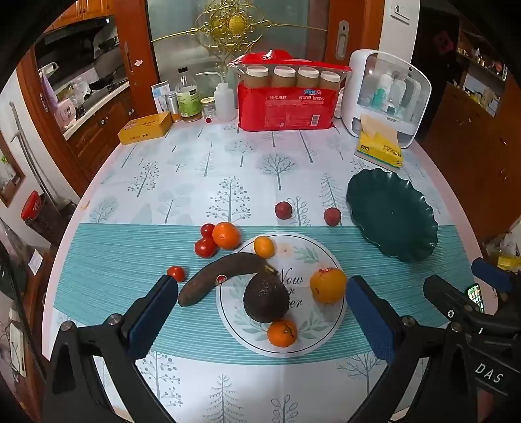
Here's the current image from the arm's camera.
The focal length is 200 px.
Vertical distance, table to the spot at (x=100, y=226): 0.0 cm
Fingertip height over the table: 16.7 cm
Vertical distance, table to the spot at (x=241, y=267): 2.0 cm
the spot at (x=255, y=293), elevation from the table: 4.9 cm
